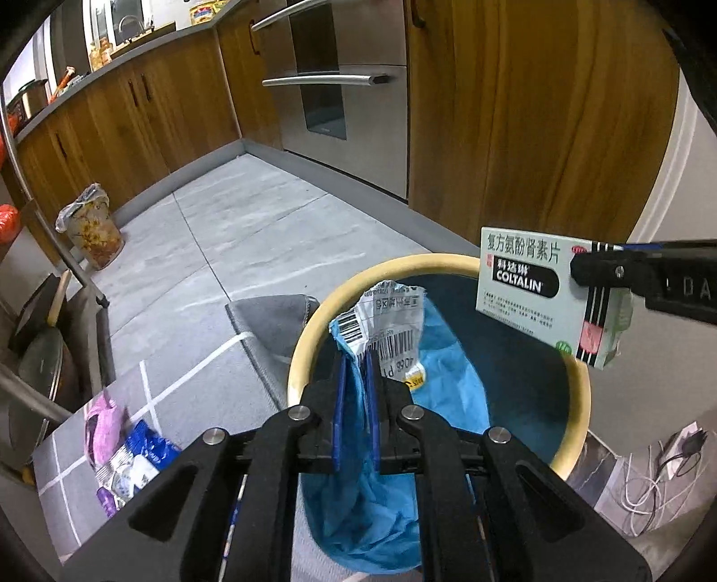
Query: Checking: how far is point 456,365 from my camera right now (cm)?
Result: 15.9 cm
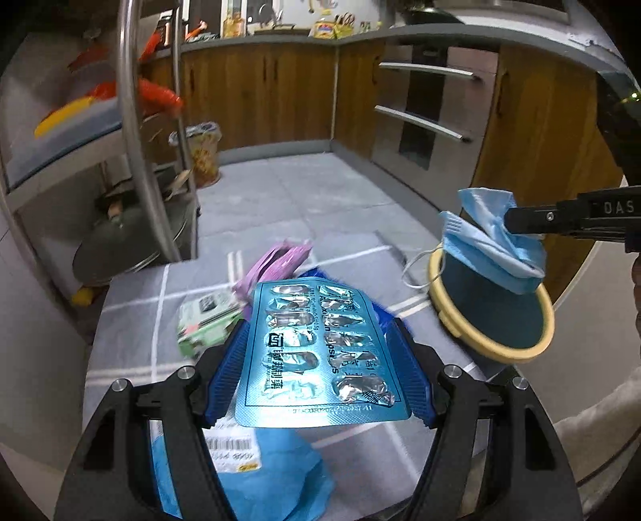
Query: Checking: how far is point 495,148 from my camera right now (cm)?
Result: 50.6 cm
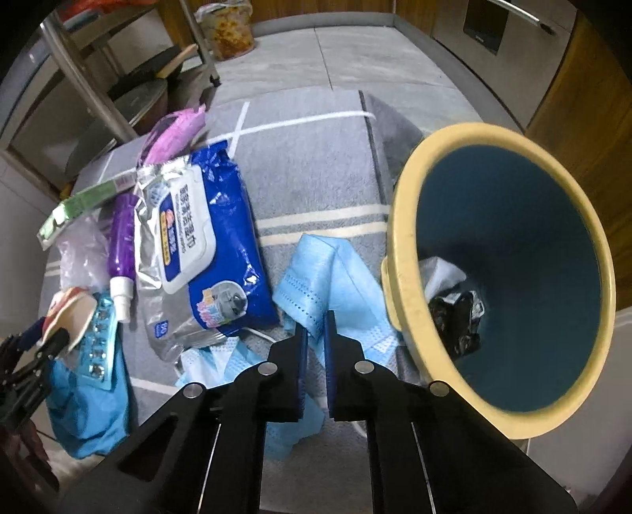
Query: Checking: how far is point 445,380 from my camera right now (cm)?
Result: 10.2 cm
